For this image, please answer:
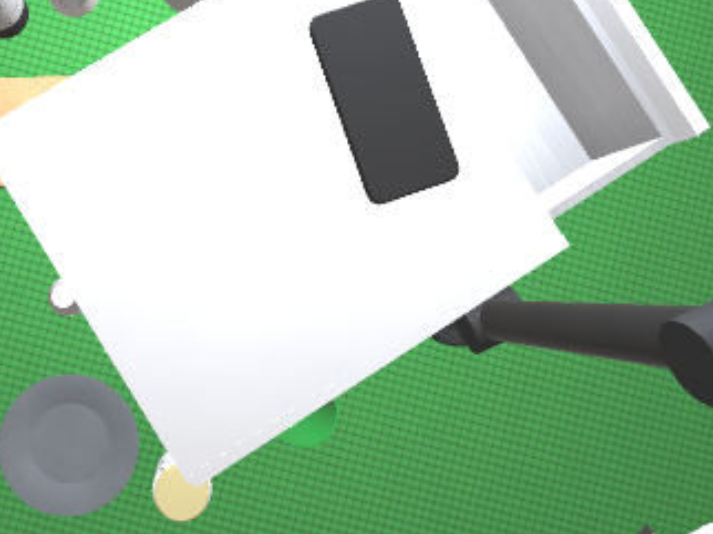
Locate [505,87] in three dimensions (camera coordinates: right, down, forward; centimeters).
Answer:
(13.5, -16.4, 74.3)

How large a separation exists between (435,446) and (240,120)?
77.0 cm

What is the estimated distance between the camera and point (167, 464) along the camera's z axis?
1.023m

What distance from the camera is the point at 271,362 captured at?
1.786 ft

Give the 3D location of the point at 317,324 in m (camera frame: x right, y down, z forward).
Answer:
(-0.027, 0.040, 0.552)

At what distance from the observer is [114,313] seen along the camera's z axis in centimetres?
52.4

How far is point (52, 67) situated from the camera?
1.103 m

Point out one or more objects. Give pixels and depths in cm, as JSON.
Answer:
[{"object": "phone", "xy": [384, 98], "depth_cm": 55.9}]

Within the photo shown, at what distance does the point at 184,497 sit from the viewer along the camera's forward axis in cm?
100.7

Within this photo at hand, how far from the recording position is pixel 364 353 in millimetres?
558

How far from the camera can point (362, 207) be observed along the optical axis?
1.841 ft

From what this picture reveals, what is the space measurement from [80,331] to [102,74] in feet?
2.140

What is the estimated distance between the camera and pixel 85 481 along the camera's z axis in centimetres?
108.8
